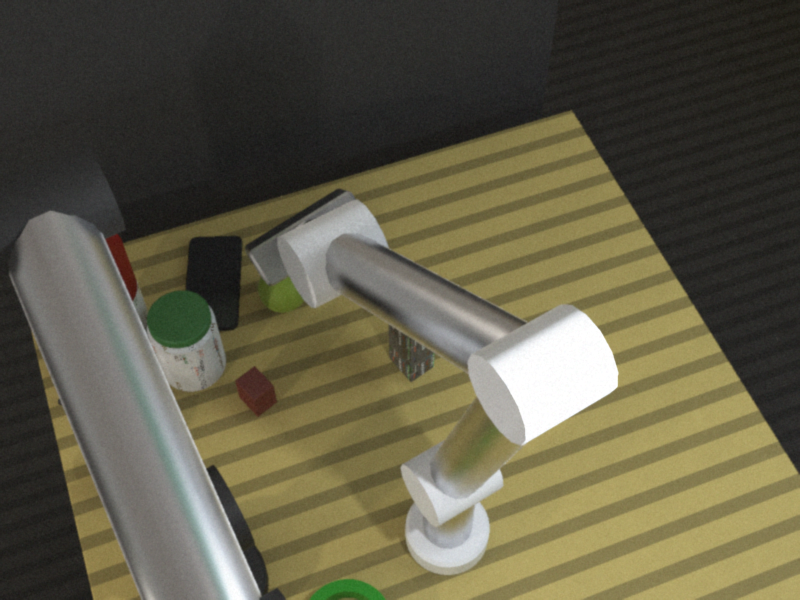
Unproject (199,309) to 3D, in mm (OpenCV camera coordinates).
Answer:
(-251, 12, 1378)

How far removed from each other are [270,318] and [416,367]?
224 millimetres

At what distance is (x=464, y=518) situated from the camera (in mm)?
1232

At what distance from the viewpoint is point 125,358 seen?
76.5cm

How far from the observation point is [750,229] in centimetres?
238.9

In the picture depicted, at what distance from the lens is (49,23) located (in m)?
1.369

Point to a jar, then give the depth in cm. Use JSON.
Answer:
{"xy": [186, 340], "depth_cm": 135.4}

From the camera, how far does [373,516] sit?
4.464ft

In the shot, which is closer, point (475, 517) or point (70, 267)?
point (70, 267)

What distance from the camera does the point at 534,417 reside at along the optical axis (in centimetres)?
79.0

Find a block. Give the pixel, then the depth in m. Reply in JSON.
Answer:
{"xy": [256, 391], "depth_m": 1.401}

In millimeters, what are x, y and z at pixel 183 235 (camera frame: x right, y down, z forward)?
(-314, -94, 1595)

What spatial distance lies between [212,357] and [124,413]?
66.7 centimetres

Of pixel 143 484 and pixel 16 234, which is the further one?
pixel 16 234

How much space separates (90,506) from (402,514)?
1.275 feet

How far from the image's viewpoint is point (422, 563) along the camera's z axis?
1312 millimetres

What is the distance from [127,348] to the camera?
30.31 inches

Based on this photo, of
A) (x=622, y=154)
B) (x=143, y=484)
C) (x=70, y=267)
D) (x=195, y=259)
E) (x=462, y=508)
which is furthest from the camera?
(x=622, y=154)

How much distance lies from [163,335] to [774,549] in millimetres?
791
